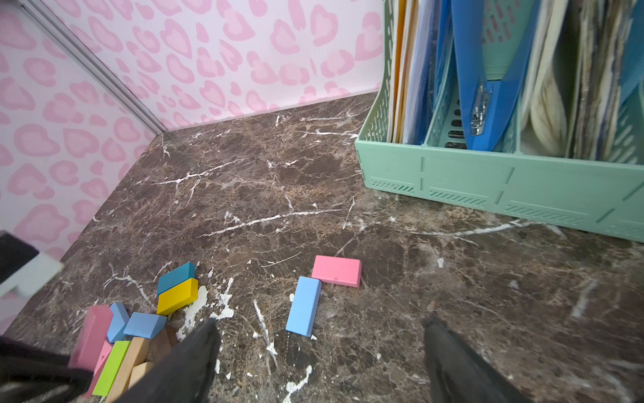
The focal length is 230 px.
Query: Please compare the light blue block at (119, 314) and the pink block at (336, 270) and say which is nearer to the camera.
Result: That would be the pink block.
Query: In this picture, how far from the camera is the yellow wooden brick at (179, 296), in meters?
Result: 0.346 meters or so.
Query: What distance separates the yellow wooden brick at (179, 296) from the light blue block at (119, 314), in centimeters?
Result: Roughly 12.1 centimeters.
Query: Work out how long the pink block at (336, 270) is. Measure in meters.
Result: Somewhere around 0.061 meters.
